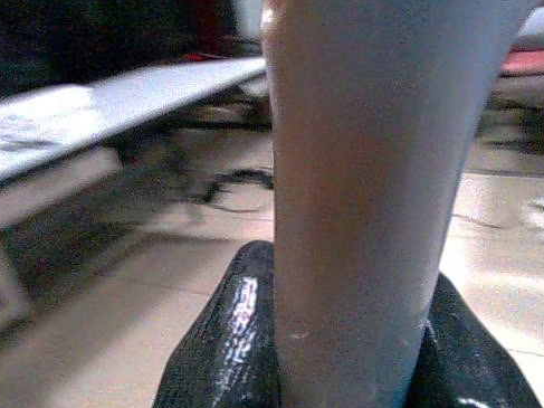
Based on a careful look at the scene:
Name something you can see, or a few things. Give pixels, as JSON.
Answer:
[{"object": "grey broom handle", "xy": [399, 177]}]

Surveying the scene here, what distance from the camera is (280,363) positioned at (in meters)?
0.062

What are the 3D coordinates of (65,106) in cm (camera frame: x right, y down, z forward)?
(-42.1, -19.8, 95.1)

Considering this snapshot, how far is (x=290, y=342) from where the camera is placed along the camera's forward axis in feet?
0.195

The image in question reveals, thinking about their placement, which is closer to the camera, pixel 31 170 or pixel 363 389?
pixel 363 389

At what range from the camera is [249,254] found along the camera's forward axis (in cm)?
7.0

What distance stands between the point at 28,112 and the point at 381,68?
3.366 feet

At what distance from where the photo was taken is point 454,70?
0.053 metres

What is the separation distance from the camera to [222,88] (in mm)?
986

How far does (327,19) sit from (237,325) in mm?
40

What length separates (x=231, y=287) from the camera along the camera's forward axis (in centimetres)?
6.6

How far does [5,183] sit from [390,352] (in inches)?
30.70

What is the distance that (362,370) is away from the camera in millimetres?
57

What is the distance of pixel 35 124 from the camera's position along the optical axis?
867mm

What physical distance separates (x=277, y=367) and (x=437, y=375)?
0.068ft

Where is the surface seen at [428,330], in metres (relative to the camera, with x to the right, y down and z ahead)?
(0.021, 0.017, 0.059)
